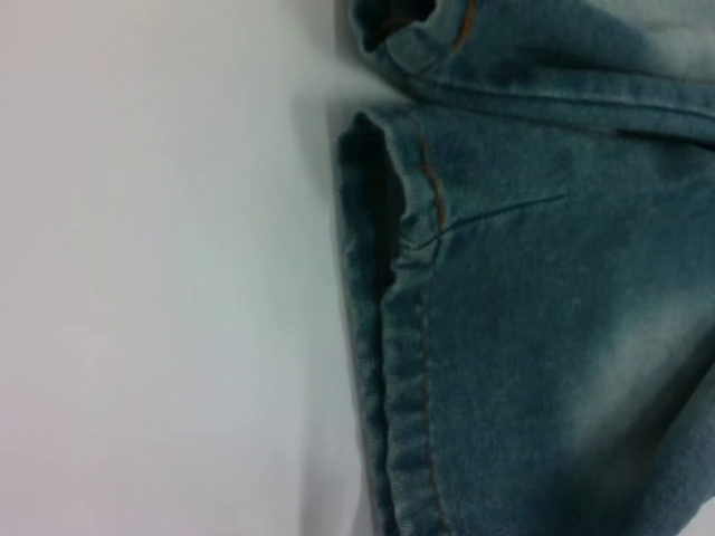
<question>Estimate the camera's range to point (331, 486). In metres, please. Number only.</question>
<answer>0.191</answer>
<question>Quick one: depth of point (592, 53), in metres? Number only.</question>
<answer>0.230</answer>
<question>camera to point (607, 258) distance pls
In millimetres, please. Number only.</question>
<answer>256</answer>
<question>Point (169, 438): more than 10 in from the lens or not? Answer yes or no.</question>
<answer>No.</answer>
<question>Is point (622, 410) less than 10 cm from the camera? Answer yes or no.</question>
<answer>No.</answer>
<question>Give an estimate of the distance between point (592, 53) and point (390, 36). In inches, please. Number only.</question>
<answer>3.3</answer>
